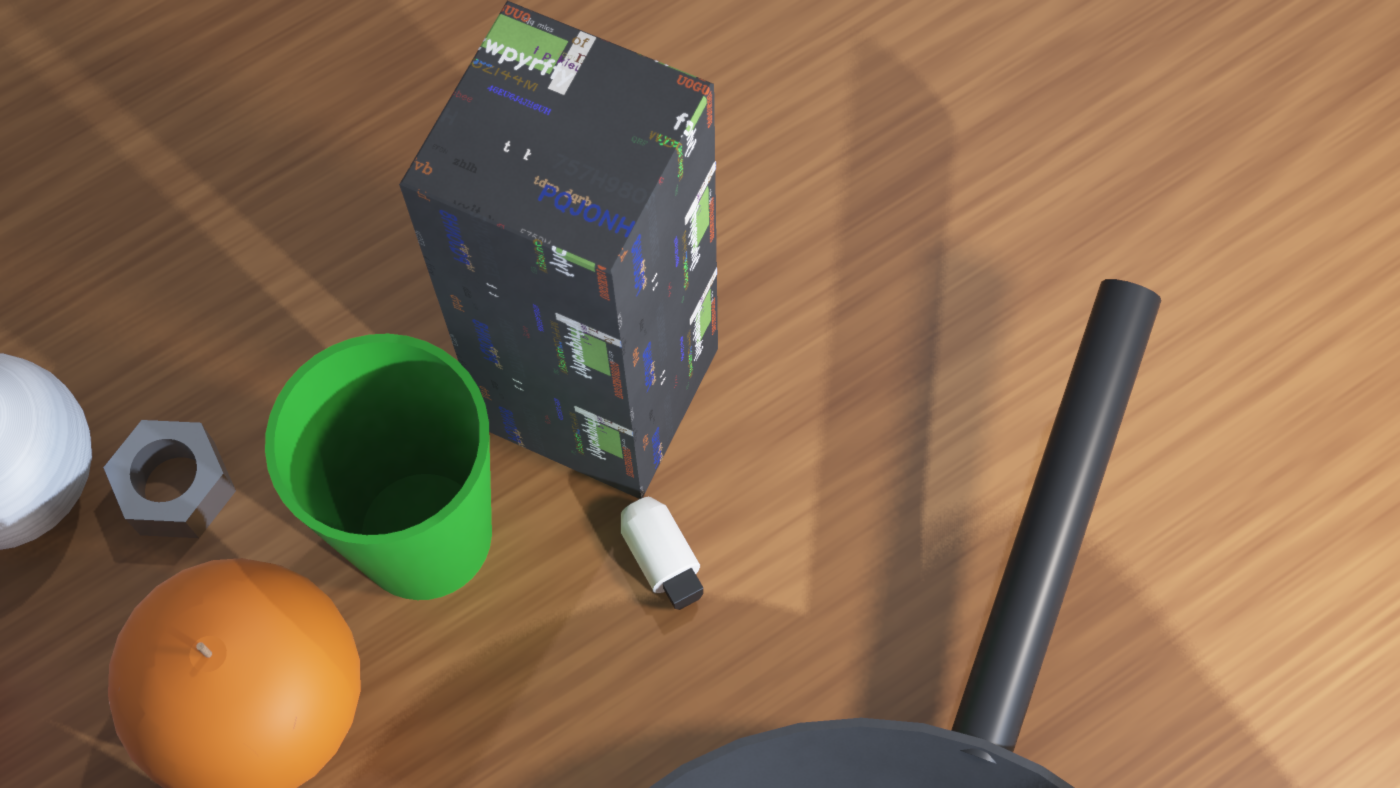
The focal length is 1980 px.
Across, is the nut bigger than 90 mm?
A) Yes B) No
B
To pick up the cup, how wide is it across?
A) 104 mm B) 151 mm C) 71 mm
C
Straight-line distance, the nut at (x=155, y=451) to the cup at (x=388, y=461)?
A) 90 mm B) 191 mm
A
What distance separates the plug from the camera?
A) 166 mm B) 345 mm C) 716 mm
C
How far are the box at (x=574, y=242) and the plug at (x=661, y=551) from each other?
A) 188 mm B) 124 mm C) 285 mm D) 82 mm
A
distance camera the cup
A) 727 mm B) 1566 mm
A
